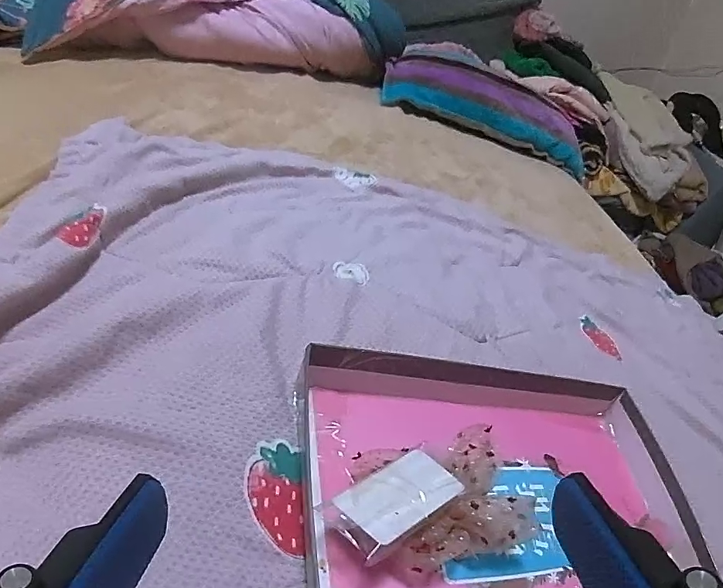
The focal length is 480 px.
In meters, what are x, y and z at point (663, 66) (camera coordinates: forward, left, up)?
(1.891, -1.538, 1.227)

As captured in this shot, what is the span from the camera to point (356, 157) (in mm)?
729

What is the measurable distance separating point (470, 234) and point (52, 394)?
508 mm

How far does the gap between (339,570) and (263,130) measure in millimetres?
665

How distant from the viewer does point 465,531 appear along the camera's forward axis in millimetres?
235

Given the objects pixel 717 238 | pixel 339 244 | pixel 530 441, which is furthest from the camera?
pixel 717 238

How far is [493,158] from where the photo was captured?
1022 mm

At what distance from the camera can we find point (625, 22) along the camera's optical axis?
1844mm

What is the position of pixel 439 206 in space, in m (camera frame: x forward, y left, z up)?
(0.641, -0.106, 0.121)

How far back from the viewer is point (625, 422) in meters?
0.38

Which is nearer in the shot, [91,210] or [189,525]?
[189,525]

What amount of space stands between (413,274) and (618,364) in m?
0.26

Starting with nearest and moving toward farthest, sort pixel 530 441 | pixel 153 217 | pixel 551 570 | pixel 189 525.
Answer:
pixel 189 525 < pixel 551 570 < pixel 530 441 < pixel 153 217

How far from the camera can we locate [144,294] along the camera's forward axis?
12.61 inches

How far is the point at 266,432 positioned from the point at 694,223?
2.03 meters

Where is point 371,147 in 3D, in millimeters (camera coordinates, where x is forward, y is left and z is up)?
(789, -17, 251)

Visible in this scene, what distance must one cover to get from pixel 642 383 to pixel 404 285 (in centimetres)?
29.8

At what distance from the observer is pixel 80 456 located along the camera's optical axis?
221 millimetres

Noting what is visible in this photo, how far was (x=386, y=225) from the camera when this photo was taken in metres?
0.54

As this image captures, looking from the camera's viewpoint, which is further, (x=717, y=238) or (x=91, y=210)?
(x=717, y=238)

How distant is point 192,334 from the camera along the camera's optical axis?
0.31m

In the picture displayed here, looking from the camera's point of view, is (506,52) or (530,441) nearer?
(530,441)

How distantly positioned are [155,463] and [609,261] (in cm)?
76.8
